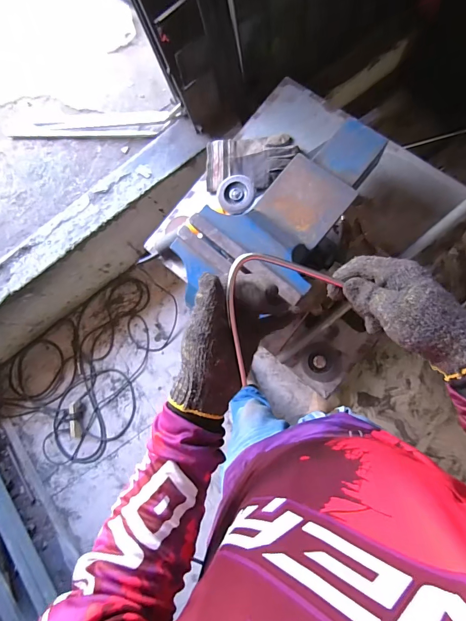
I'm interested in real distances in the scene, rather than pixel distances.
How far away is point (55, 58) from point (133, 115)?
1.551 ft

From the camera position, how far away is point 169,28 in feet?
2.690

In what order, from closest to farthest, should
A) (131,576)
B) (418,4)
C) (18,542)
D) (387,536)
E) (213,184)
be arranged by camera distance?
1. (387,536)
2. (131,576)
3. (213,184)
4. (418,4)
5. (18,542)

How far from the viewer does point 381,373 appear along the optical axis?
4.276 feet

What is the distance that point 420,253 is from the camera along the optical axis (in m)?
0.808

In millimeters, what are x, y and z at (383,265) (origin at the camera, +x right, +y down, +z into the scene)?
(150, -45, 346)

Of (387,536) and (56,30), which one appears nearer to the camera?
(387,536)

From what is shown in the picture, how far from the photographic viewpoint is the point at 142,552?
0.328 metres

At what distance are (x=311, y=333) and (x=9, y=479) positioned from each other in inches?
55.64

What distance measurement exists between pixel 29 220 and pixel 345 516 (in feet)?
4.719

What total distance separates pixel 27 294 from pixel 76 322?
294 mm

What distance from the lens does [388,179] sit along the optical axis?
0.868 meters

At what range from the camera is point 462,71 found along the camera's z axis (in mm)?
1166

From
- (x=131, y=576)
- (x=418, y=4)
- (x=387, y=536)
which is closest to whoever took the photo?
(x=387, y=536)

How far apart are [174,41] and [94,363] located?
1.175m

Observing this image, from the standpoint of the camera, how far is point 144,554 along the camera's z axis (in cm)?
32.8

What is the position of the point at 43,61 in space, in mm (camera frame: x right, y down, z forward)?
(-787, -1037, 1383)

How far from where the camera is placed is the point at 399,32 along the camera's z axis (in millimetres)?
1238

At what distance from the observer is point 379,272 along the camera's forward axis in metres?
0.345

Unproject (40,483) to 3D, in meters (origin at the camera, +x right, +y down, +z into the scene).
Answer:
(-0.791, 0.707, 1.428)

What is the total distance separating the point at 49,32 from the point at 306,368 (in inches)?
67.58

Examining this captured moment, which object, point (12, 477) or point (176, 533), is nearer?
point (176, 533)

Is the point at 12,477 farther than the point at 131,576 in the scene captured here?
Yes
